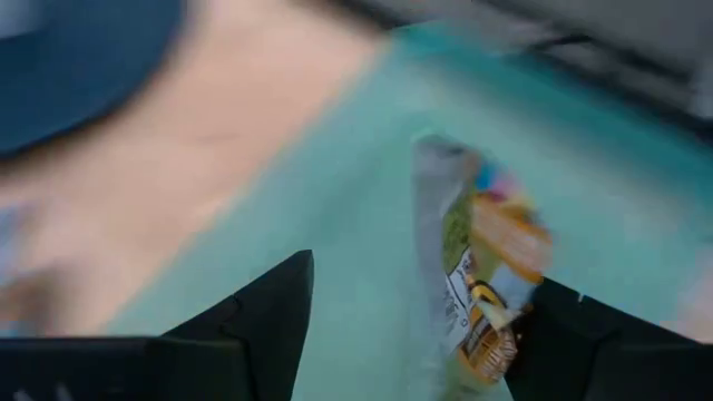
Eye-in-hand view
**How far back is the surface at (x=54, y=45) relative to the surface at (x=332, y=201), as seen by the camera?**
9.0 cm

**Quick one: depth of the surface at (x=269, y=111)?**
28.2 cm

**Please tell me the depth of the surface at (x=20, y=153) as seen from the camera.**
28.9 cm

